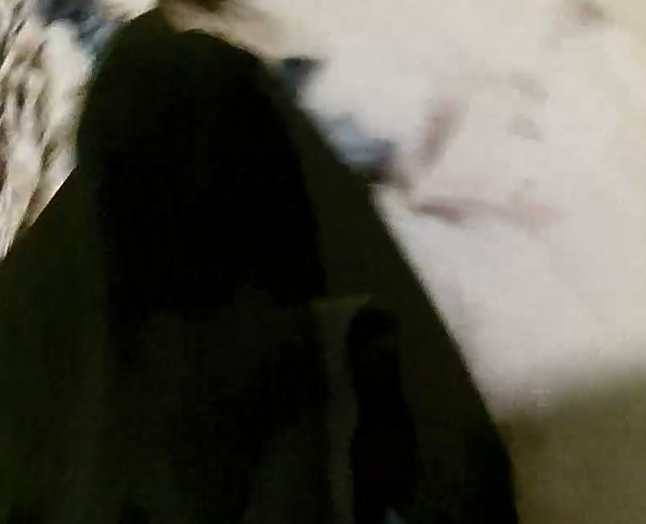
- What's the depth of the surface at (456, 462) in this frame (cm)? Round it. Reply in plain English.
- The surface at (456, 462) has a depth from the camera of 14cm.
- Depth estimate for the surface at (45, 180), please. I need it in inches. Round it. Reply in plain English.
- Seen from the camera, the surface at (45, 180) lies at a depth of 12in.
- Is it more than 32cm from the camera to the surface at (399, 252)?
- No
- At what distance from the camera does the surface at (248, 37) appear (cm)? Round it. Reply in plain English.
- The distance from the camera to the surface at (248, 37) is 20cm.
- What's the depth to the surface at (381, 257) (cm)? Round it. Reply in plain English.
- Measured from the camera, the surface at (381, 257) is 17cm away.
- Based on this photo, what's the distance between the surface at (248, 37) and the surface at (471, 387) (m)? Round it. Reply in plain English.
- Taking depth into account, the surface at (248, 37) and the surface at (471, 387) are 0.16m apart.
